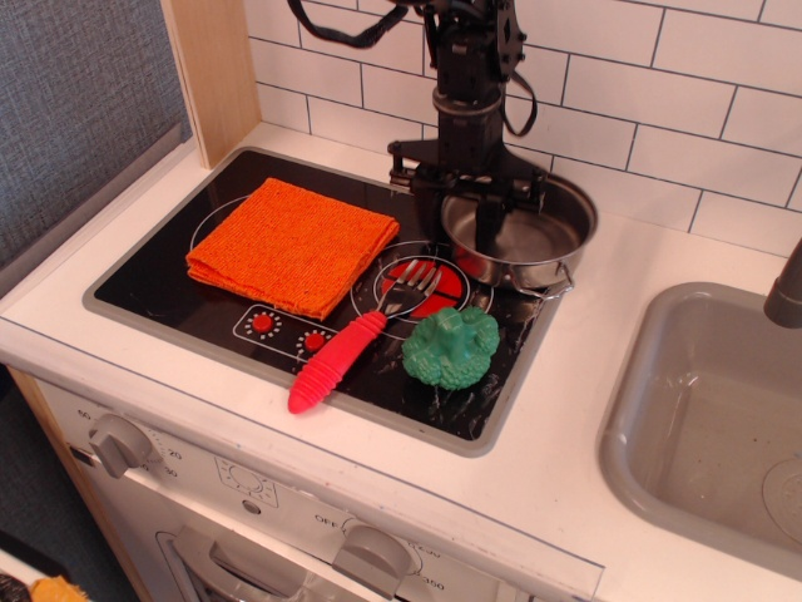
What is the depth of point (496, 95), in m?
0.442
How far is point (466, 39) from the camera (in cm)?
42.1
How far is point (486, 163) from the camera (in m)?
0.472
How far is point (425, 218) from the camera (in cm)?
50.5
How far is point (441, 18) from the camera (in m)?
0.427
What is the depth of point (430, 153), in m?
0.481
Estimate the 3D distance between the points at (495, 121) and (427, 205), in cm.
6.9
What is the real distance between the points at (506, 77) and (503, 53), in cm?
2.1
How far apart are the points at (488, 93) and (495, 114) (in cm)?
3.0
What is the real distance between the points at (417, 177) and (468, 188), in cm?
3.3
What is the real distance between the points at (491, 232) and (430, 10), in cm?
14.5
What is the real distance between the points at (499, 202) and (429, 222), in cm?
5.6
